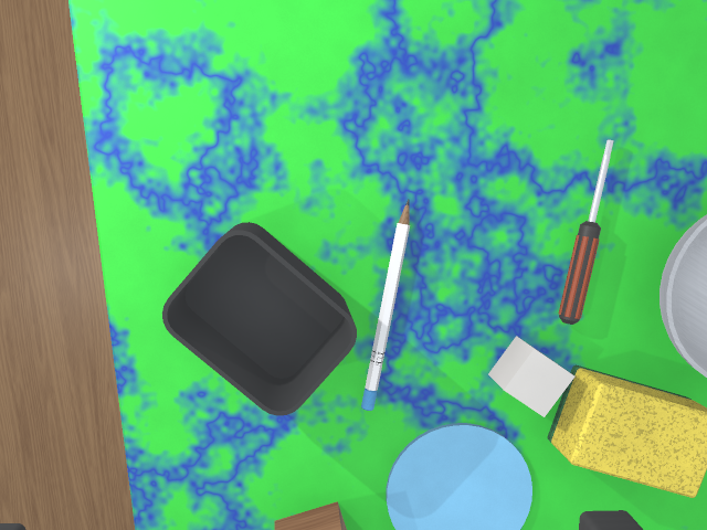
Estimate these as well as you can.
Which is closer to the camera if you compare pixel (x=64, y=338) and the bin seen at (x=261, y=319)?

the bin seen at (x=261, y=319)

Find the real distance, not the image one, between the pencil seen at (x=387, y=309) and the screwdriver seen at (x=583, y=254).

about 132 mm

From where this photo was taken, how far away is the pencil seen at (x=387, y=309)?

about 425 mm

How much distance separates the camera from the sponge seen at (x=635, y=432)?

about 417 mm

How far is the block seen at (x=530, y=377) from me, looking through this camera?

about 414 mm

